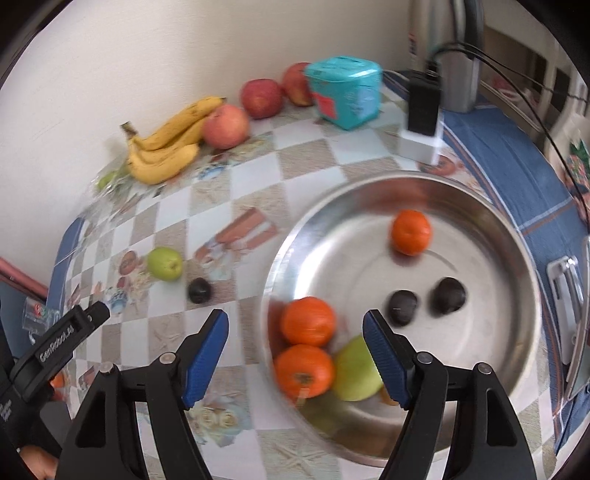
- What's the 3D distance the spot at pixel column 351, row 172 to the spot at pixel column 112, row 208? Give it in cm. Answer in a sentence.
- The distance separating the spot at pixel column 351, row 172 and the spot at pixel column 112, row 208 is roughly 49.4 cm.
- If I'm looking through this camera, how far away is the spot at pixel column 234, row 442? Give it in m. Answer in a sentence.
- Looking through the camera, the spot at pixel column 234, row 442 is about 0.146 m away.
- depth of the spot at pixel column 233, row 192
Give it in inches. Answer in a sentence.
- Measured from the camera, the spot at pixel column 233, row 192 is 10.4 in away.
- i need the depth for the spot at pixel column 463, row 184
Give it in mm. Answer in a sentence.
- The spot at pixel column 463, row 184 has a depth from the camera of 189 mm.
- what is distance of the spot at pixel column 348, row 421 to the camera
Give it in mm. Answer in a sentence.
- Relative to the camera, the spot at pixel column 348, row 421 sits at a depth of 128 mm.
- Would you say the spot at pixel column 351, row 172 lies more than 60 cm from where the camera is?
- No.
